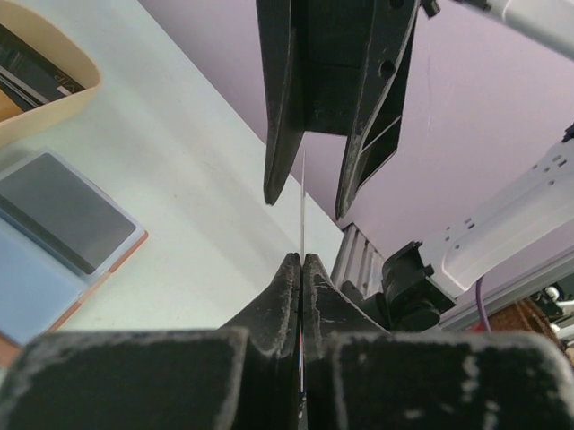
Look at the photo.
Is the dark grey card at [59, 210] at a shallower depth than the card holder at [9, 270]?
No
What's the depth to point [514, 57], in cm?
Somewhere near 60.0 cm.
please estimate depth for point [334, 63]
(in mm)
I'd say 233 mm.
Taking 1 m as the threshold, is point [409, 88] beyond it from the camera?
No
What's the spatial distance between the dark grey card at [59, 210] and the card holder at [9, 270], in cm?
Roughly 5.5 cm.
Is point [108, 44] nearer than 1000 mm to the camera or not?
Yes
